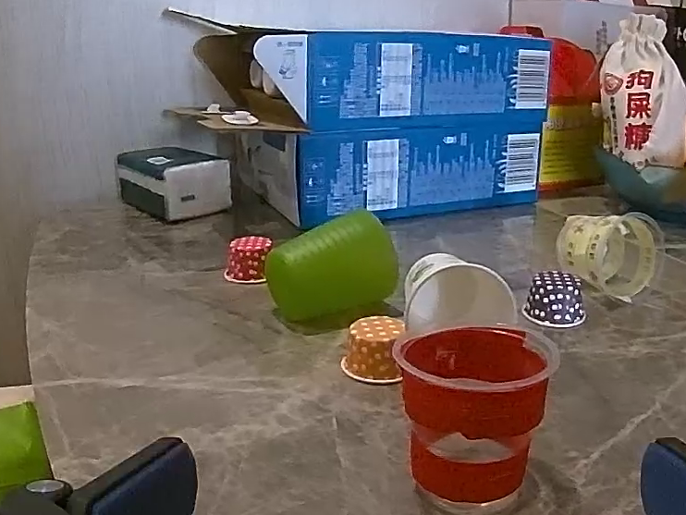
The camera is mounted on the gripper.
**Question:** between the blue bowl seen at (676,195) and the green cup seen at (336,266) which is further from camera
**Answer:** blue bowl

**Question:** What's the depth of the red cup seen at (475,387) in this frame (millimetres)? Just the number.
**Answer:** 281

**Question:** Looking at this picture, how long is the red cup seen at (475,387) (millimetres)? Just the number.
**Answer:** 86

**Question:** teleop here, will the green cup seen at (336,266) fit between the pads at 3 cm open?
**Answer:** No.

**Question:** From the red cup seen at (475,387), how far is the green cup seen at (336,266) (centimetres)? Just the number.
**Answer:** 22.8

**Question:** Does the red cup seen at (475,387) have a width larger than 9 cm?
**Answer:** No.

